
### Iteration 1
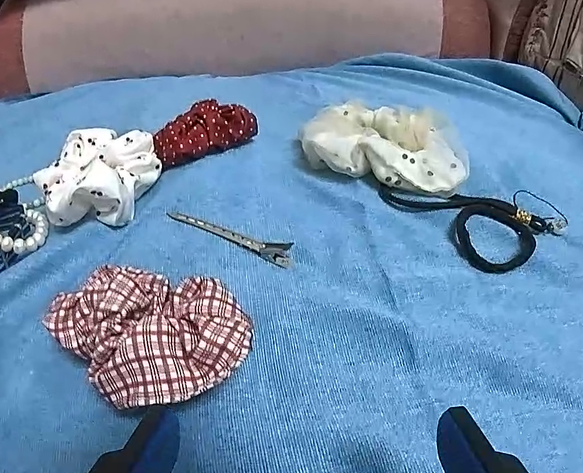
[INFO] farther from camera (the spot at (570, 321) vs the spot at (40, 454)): the spot at (570, 321)
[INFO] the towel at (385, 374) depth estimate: 186 millimetres

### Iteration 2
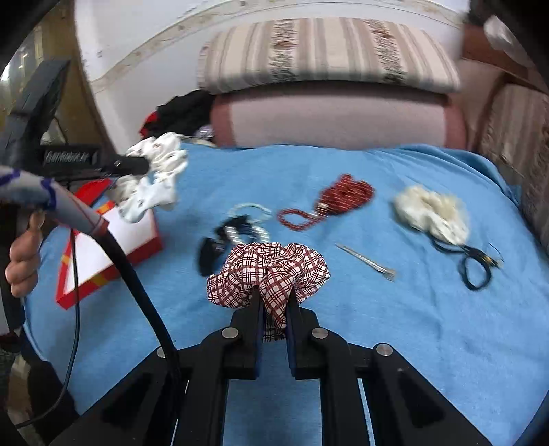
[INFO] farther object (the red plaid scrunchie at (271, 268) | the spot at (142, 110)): the spot at (142, 110)
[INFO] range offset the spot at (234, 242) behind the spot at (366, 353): 205 millimetres
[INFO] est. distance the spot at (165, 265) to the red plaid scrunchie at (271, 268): 241 millimetres

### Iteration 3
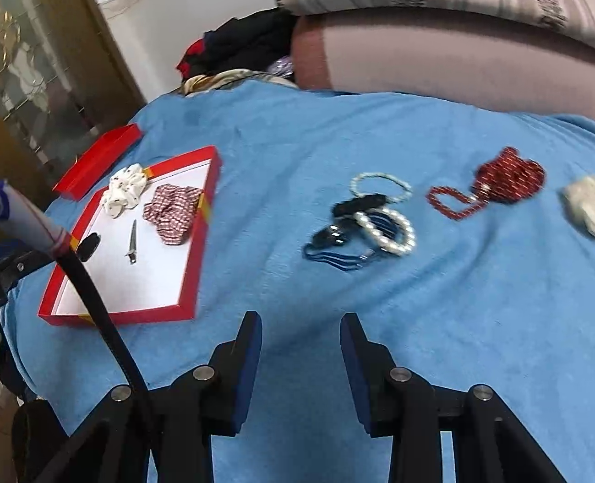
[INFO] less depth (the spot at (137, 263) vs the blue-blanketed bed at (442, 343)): the blue-blanketed bed at (442, 343)
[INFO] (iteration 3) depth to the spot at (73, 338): 254 millimetres
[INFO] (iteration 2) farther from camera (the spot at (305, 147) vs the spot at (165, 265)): the spot at (305, 147)
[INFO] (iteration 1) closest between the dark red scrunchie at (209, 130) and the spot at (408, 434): the spot at (408, 434)
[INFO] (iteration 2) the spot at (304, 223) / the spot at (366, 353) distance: 244 millimetres
